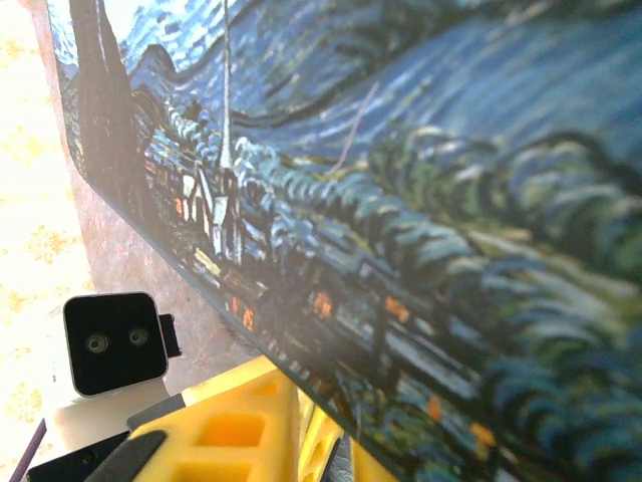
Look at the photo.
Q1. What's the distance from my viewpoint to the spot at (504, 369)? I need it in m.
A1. About 0.042 m.

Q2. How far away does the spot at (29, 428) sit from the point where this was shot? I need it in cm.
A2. About 54.6 cm.

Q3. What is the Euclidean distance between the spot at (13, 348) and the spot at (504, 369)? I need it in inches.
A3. About 27.1 in.

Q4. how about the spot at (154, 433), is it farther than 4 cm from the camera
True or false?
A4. True.

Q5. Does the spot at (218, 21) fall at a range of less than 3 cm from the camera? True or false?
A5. False.

